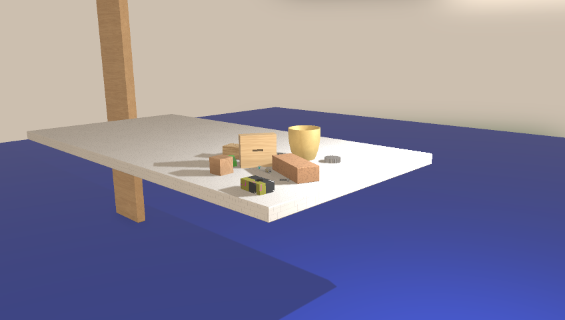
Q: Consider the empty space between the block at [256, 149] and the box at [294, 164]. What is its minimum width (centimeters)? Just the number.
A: 2.5
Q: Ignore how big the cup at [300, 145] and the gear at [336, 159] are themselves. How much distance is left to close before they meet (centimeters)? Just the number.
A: 2.6
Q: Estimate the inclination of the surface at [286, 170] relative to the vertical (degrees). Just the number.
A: 0
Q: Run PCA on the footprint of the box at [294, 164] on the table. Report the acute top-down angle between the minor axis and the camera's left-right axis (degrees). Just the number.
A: 23
